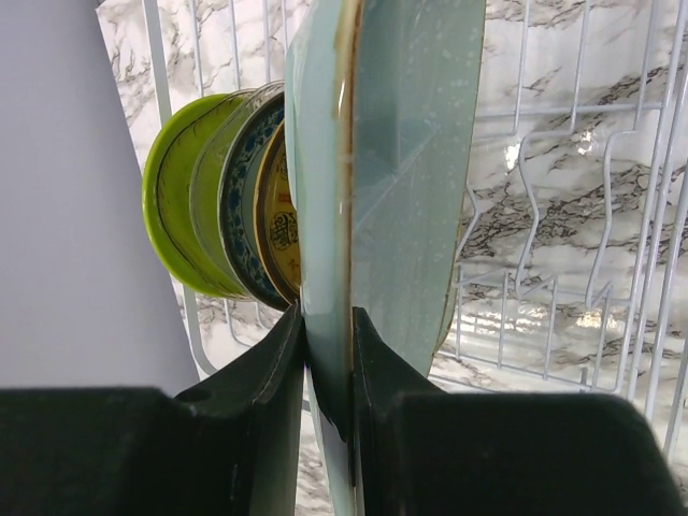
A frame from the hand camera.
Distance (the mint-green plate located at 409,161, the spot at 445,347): 21.6 centimeters
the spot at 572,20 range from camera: 24.8 centimeters
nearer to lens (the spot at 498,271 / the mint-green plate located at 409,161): the mint-green plate located at 409,161
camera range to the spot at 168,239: 27.5 centimeters
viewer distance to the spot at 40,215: 44.7 centimeters
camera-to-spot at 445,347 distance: 34.8 centimeters
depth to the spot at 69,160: 47.3 centimeters
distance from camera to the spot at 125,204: 52.1 centimeters
